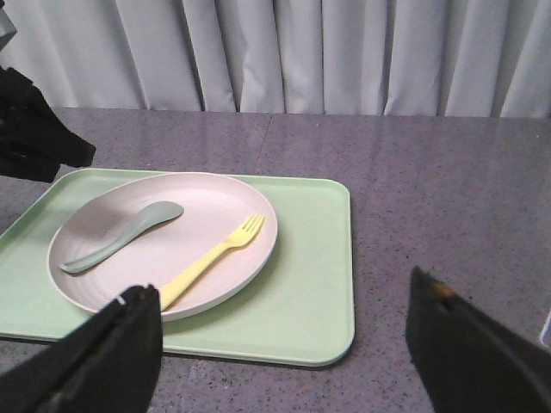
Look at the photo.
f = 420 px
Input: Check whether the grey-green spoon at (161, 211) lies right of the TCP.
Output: No
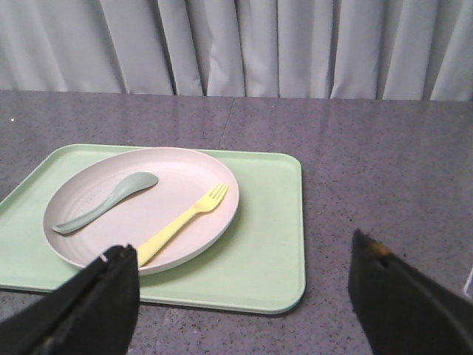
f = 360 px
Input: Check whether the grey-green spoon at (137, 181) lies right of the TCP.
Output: No
